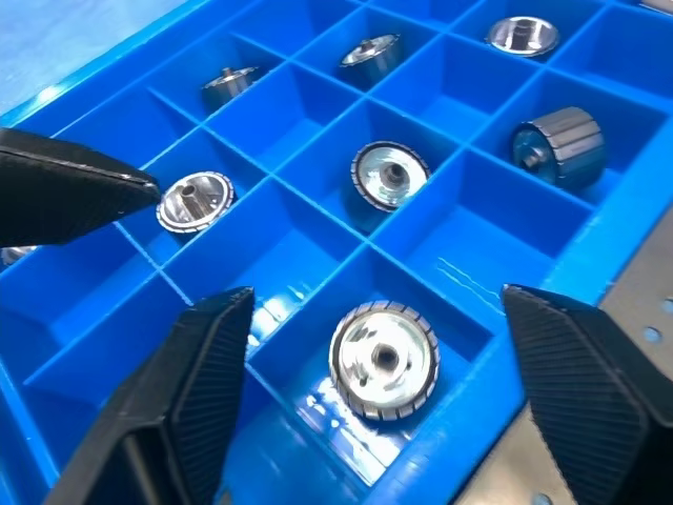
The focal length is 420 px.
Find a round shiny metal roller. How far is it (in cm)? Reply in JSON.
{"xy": [384, 351], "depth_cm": 14.8}
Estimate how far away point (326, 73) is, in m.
0.227
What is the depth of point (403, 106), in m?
0.211
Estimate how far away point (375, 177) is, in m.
0.183
